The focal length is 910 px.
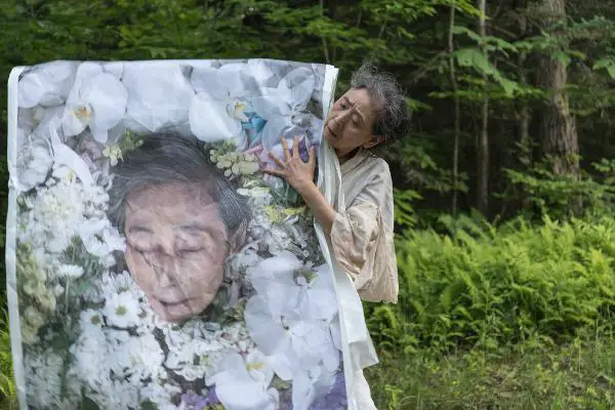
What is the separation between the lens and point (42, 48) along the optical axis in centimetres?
655

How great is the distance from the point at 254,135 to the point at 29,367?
102cm

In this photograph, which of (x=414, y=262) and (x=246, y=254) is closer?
(x=246, y=254)

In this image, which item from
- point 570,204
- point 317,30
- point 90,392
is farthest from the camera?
point 570,204

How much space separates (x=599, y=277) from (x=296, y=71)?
4.43m

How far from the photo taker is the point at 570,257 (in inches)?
284

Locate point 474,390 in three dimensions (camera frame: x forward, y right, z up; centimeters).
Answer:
(520, 95, -106)

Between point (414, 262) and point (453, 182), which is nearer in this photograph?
point (414, 262)

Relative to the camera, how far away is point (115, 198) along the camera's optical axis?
114 inches

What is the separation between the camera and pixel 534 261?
7.09 m

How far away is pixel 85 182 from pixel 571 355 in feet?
12.6

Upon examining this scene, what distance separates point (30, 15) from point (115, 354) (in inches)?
184

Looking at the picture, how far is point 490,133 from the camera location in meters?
10.7

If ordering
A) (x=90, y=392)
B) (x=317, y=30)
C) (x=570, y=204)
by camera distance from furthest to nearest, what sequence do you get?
(x=570, y=204), (x=317, y=30), (x=90, y=392)

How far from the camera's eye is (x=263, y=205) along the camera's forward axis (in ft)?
9.55

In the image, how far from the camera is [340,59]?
798 centimetres

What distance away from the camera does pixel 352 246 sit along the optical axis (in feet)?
9.62

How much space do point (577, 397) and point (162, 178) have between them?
10.3 ft

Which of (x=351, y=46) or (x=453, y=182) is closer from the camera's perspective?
(x=351, y=46)

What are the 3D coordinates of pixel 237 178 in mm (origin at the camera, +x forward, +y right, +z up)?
(2914, -225, 84)

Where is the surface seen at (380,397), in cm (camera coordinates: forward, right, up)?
(508, 41, -108)

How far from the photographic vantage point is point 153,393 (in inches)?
110

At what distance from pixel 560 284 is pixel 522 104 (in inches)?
139
